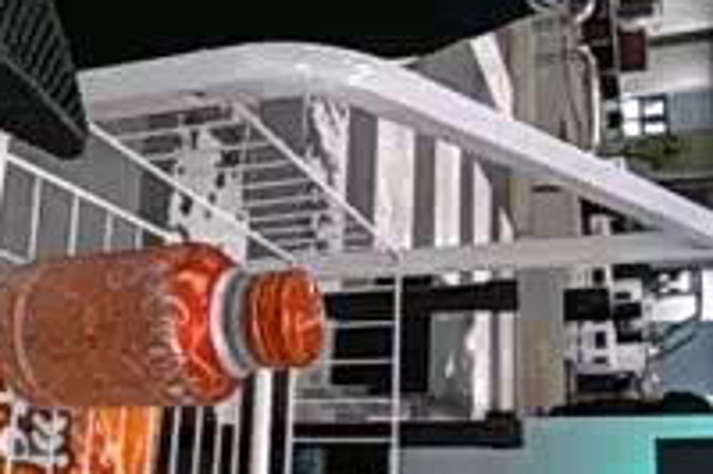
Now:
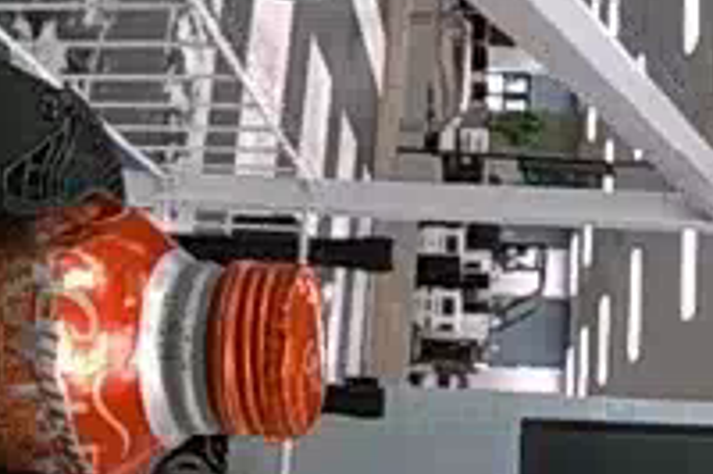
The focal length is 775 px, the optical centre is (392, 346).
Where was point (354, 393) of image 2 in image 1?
[492, 426]
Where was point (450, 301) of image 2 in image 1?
[602, 333]
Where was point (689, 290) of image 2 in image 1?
out of view
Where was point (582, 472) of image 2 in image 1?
out of view
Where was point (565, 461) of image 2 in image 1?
out of view
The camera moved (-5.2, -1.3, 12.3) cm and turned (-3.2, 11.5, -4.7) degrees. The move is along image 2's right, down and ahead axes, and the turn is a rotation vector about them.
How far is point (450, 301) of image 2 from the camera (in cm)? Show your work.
Same point in image 1: (602, 333)
Lens distortion: small
Without the rotation = (602, 333) rotated by (3.2, -11.5, 4.7) degrees = (444, 301)
Parallax in x = 444 - 450 = -6 px, too small to triangulate
Depth by eye ≈ 868.7 cm
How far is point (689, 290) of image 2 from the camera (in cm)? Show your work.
Same point in image 1: out of view, so can't triangulate
Depth by eye ≈ 591.8 cm
